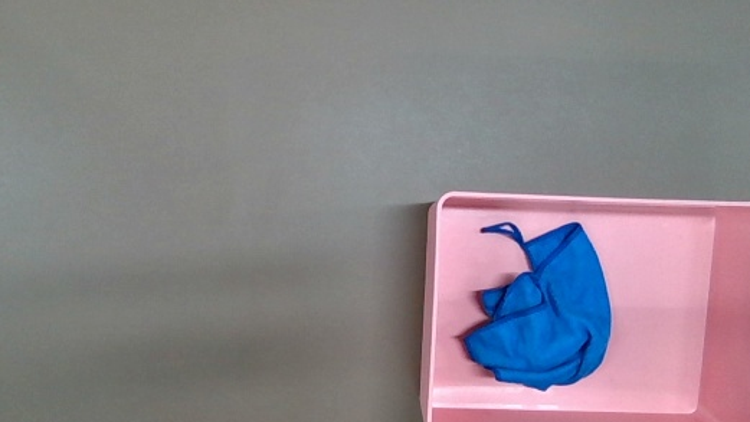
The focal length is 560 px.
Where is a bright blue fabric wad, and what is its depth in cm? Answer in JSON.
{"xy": [543, 340], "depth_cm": 54.8}
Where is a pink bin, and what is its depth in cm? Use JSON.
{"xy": [687, 388], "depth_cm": 60.0}
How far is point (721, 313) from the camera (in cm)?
57.2
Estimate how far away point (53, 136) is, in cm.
57.8
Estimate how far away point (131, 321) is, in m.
0.597
